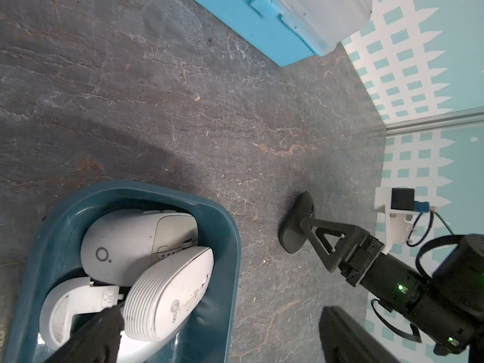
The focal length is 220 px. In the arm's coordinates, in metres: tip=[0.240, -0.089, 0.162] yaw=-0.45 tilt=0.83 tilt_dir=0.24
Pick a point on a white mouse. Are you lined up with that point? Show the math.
White mouse: at (130, 239)
Going straight down, the gripper lands at: (126, 264)
Error right in the picture ≈ 0.003 m
Error up in the picture ≈ 0.019 m
Picture right, in the arm's axes = (cos(yaw), sin(yaw)) = (cos(-0.45), sin(-0.45)) = (0.900, -0.435)
Picture up, in the arm's axes = (-sin(yaw), cos(yaw)) = (0.435, 0.900)
Move = error right * picture right + error up * picture up = 0.003 * (0.900, -0.435) + 0.019 * (0.435, 0.900) = (0.011, 0.016) m
Target = tip + move = (0.240, -0.089) + (0.011, 0.016) = (0.251, -0.073) m
Length of the move = sqrt(0.011^2 + 0.016^2) = 0.019 m
Lined up (within 0.02 m)? 0.019 < 0.02, so yes
